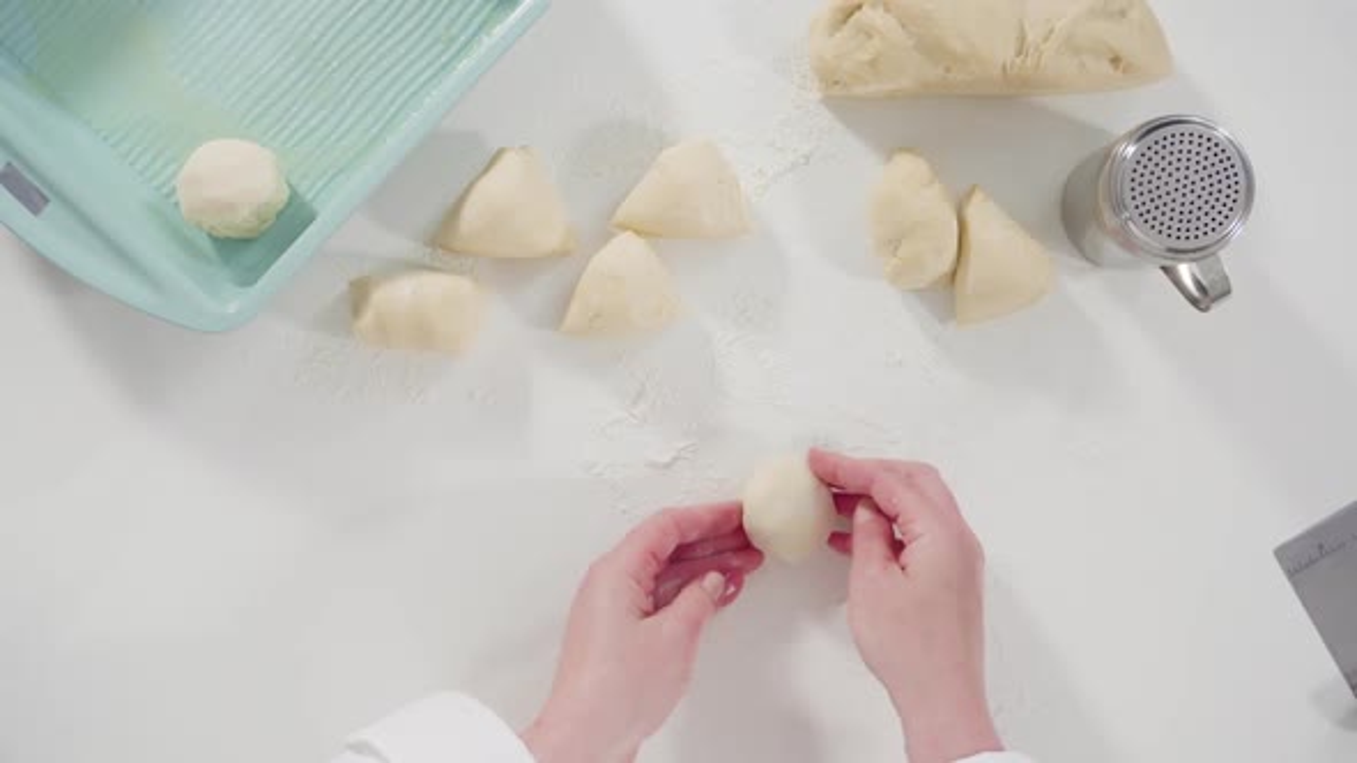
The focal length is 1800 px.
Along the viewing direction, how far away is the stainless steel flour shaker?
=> ~95.6 cm
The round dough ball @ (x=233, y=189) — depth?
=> ~92.8 cm
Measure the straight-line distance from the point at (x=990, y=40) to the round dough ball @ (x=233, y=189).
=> ~40.2 cm
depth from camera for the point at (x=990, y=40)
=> ~94.8 cm
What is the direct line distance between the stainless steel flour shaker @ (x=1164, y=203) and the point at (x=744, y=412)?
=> ~25.3 cm
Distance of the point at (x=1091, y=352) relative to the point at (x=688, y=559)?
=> ~25.7 cm
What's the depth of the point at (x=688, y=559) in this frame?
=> ~99.9 cm
